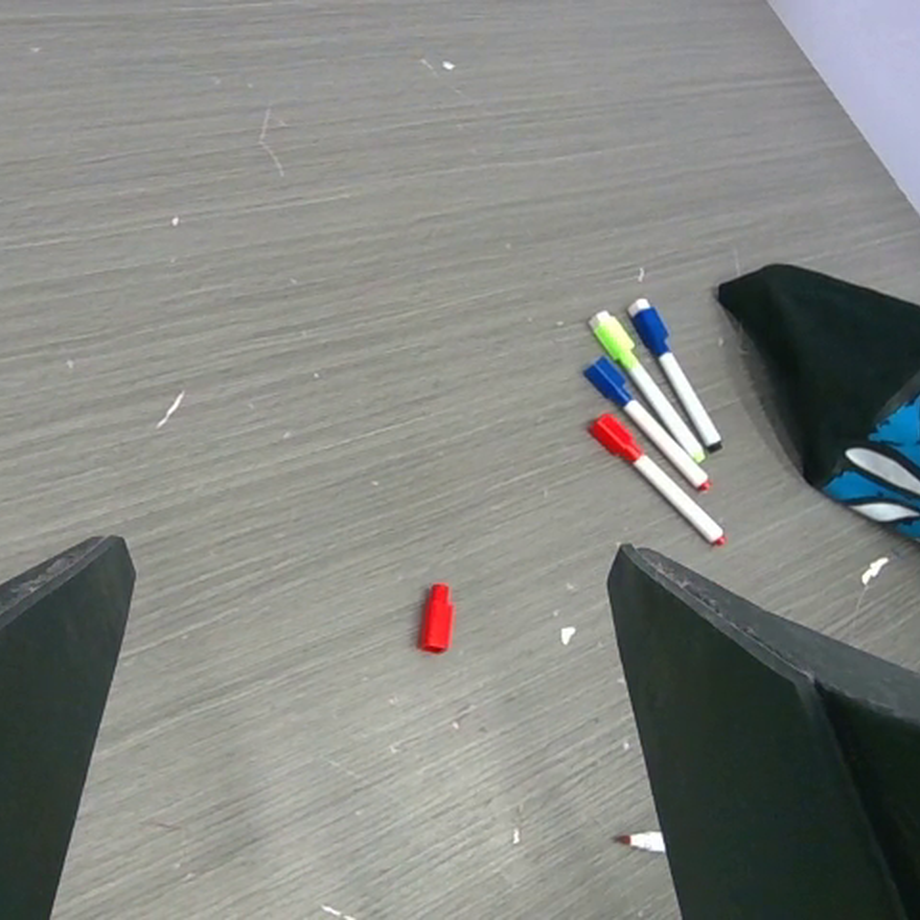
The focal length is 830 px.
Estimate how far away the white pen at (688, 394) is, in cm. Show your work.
Physical size ~ 11.0 cm
Endpoints: (635, 301), (719, 448)
Apparent size = sqrt((719 - 635)**2 + (448 - 301)**2) = 169 px
Depth = focal length * physical size / apparent size = 830 * 11.0 / 169 = 54.0 cm
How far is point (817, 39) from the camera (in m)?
0.78
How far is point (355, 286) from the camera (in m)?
0.50
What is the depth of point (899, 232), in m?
0.69
